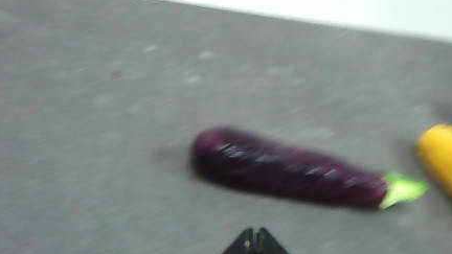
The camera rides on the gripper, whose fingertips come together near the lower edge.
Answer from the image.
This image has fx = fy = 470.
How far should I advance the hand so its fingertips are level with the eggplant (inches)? 7.9 inches.
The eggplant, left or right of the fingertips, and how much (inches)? 0.9 inches to the right.
